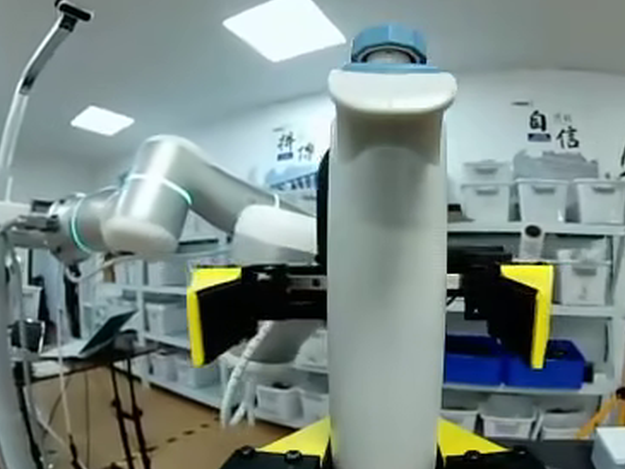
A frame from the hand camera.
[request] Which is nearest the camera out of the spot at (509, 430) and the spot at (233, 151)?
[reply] the spot at (509, 430)
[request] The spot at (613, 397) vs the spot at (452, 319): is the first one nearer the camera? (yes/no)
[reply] yes
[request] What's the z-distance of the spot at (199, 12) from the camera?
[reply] 1.91 m
